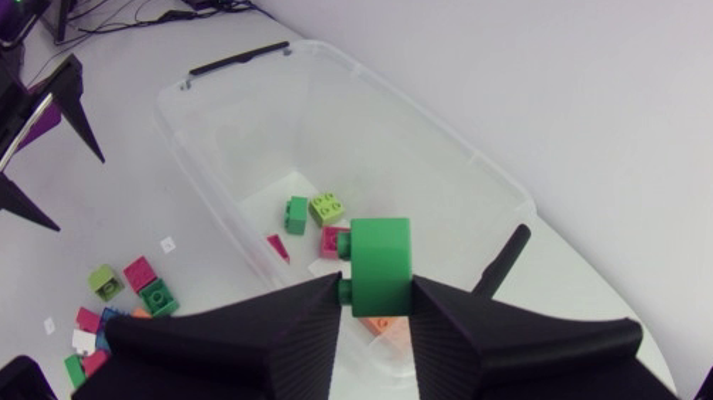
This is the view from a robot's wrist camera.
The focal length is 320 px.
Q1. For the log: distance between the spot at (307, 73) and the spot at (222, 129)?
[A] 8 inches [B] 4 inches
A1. [B] 4 inches

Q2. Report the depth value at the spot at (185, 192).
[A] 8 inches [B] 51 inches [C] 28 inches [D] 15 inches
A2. [D] 15 inches

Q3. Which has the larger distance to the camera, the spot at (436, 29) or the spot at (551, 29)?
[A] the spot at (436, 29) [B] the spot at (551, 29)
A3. [A] the spot at (436, 29)

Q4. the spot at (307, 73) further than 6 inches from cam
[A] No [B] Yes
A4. [B] Yes

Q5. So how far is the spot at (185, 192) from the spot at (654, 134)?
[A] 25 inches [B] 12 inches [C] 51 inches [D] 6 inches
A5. [A] 25 inches

